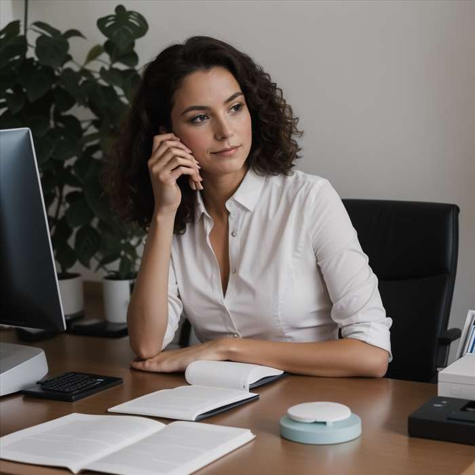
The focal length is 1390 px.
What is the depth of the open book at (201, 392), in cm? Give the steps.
Edges: (108, 411), (283, 372)
True span ≈ 26.9 cm
Span in the image = √((283 - 108)² + (411 - 372)²) = 179 px
Depth = focal length · true span / span in the image = 1390 · 26.9 / 179 = 208.9 cm
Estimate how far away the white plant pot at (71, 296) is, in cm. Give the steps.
Edges: (69, 273), (73, 317)
True span ≈ 9.4 cm
Span in the image = √((73 - 69)² + (317 - 273)²) = 44 px
Depth = focal length · true span / span in the image = 1390 · 9.4 / 44 = 297.0 cm
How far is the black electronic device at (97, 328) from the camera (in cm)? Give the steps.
Edges: (67, 326), (127, 330)
True span ≈ 11.8 cm
Span in the image = √((127 - 67)² + (330 - 326)²) = 60 px
Depth = focal length · true span / span in the image = 1390 · 11.8 / 60 = 273.4 cm
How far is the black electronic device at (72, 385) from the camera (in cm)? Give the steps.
Edges: (27, 387), (115, 386)
True span ≈ 13.7 cm
Span in the image = √((115 - 27)² + (387 - 386)²) = 88 px
Depth = focal length · true span / span in the image = 1390 · 13.7 / 88 = 216.4 cm
